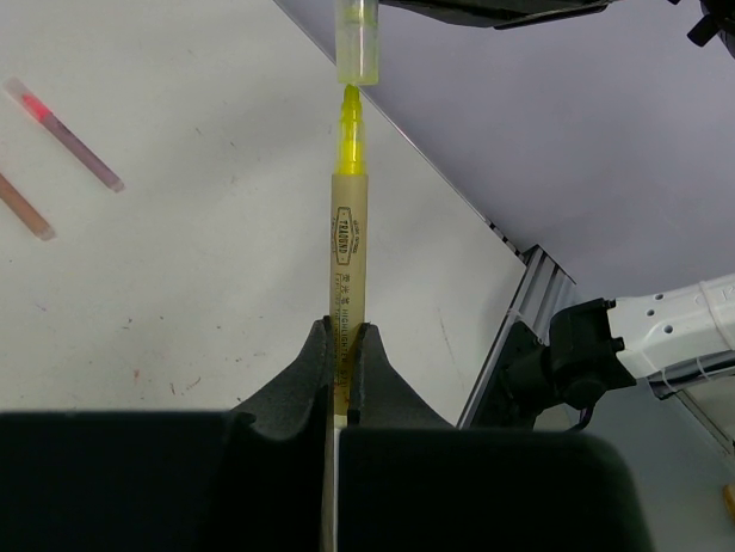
Along the optical axis, what's the offset from the cap at pixel (357, 36) to the pink-red pen at pixel (66, 134)?

roughly 260 millimetres

How far does the orange pen at pixel (19, 203) lie from the point of view of this shot?

roughly 341 millimetres

Between the surface at (444, 304) and the orange pen at pixel (19, 203), how far is it?

roughly 421 millimetres

